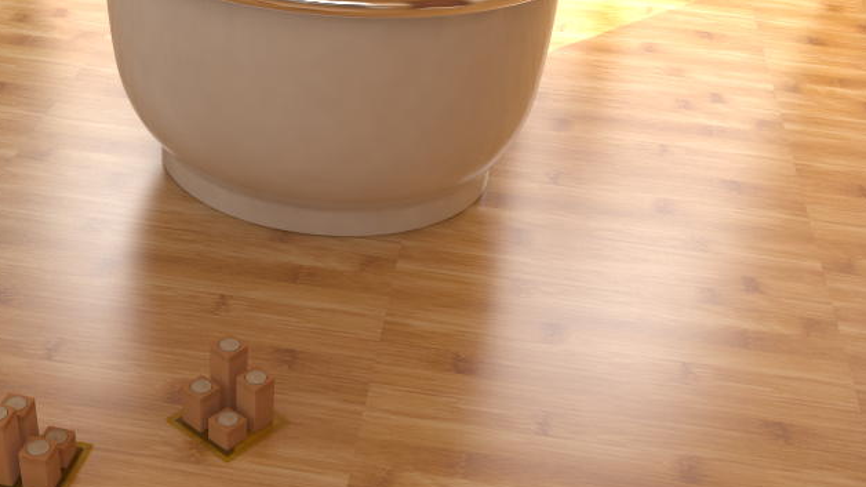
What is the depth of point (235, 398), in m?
1.853
